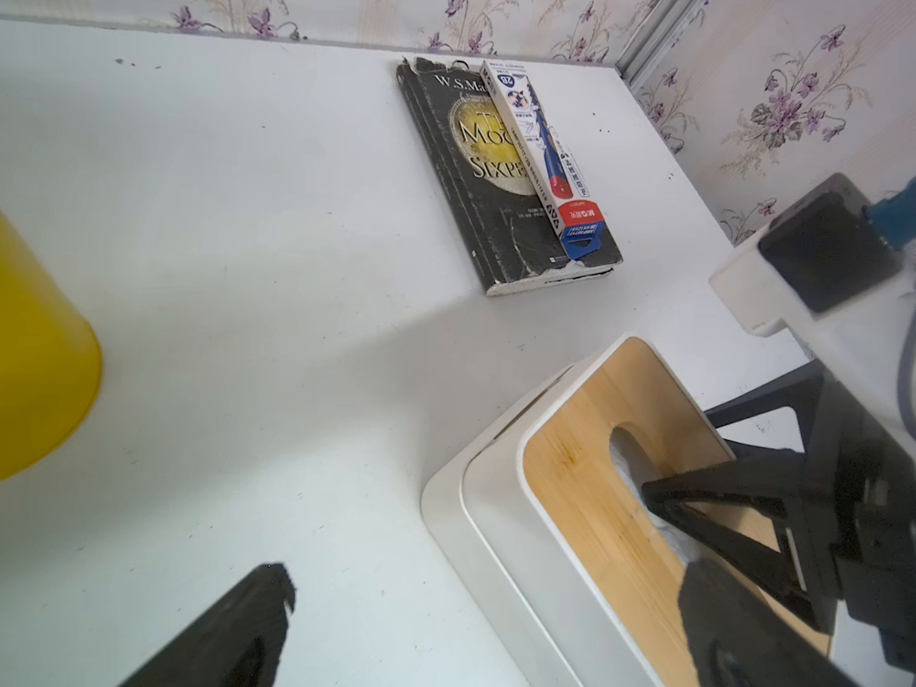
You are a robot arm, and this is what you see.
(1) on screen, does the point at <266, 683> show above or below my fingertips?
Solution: Below
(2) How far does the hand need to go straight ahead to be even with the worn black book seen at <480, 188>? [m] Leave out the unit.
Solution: 0.304
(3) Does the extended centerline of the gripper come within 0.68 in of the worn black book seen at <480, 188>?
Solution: Nope
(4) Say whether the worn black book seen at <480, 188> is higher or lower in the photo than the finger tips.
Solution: Higher
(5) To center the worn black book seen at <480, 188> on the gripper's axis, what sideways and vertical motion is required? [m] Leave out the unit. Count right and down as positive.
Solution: (-0.007, -0.038)
